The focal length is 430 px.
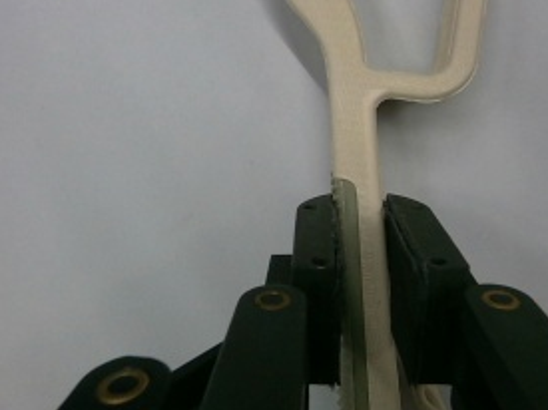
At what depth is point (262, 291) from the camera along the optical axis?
0.072 metres

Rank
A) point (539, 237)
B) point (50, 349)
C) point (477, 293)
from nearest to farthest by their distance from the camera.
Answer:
point (477, 293) < point (539, 237) < point (50, 349)

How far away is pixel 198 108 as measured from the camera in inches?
5.26

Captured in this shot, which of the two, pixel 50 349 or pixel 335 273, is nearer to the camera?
pixel 335 273

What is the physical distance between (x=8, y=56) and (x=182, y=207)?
0.087 meters

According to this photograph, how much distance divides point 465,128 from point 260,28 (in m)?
0.069

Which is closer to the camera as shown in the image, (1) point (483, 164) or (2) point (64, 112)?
(1) point (483, 164)

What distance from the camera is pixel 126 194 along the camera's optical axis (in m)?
0.133

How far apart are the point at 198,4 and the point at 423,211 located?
0.337ft

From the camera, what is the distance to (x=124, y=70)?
0.471 feet

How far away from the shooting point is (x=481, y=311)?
0.063 m

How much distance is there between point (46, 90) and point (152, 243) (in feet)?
0.217

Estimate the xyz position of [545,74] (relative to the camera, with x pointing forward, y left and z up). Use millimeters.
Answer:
(110, -74, 36)

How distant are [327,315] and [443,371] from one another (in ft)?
0.077

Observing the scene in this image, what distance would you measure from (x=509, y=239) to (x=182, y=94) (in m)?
0.102

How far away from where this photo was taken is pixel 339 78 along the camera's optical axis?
99 mm

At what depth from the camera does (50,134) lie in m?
0.144

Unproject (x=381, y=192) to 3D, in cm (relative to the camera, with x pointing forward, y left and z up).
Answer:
(9.1, -2.3, 0.3)

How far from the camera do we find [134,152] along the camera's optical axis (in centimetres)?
13.5

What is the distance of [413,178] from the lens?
0.112 metres

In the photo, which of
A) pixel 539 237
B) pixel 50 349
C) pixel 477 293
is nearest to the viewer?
pixel 477 293

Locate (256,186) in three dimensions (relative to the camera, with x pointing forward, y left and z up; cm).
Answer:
(12.3, 0.5, 0.5)

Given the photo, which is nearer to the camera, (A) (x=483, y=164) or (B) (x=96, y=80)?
(A) (x=483, y=164)
